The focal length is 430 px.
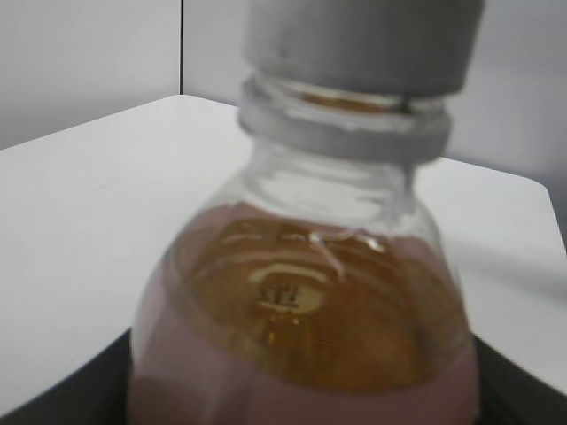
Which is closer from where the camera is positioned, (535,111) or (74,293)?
(74,293)

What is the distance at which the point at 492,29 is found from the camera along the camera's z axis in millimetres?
464

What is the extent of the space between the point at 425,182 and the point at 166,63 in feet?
1.300

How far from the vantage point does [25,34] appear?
434 millimetres

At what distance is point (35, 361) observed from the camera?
0.700 feet

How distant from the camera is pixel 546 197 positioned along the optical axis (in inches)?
19.21

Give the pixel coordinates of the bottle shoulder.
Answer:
(301,310)

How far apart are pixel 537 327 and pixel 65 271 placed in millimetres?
297

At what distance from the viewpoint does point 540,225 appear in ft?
1.373

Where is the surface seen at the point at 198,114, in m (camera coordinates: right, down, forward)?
(-0.111, -0.109, 0.550)

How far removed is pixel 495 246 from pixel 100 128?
38.8 centimetres

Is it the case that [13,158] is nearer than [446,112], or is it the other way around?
[13,158]

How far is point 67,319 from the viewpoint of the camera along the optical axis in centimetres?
23.9

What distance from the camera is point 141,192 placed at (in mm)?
365

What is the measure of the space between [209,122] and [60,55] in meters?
0.173

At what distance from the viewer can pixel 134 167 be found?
39.7cm

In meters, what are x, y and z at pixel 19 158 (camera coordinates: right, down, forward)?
(-0.220, -0.035, 0.364)
